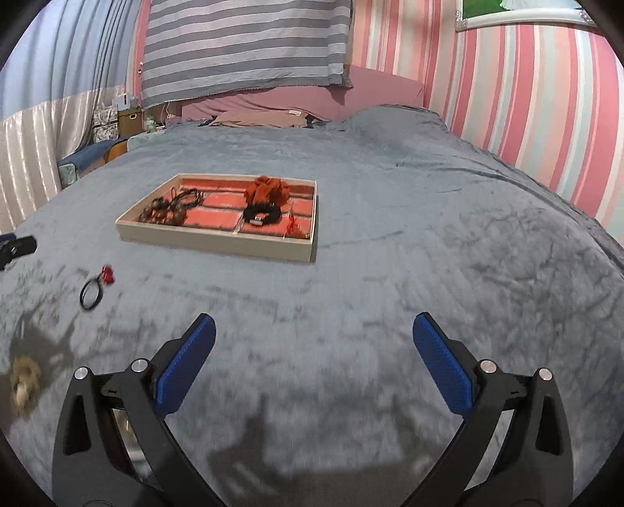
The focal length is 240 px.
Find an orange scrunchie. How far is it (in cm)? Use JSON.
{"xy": [272, 190], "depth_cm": 42.6}
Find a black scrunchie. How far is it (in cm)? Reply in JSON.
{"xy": [252, 210], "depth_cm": 41.0}
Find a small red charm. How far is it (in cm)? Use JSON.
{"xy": [107, 277], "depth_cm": 23.2}
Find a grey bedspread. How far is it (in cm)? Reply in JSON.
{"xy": [315, 402], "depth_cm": 17.2}
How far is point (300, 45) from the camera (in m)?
1.329
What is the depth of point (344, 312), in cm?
25.6
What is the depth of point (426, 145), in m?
0.738
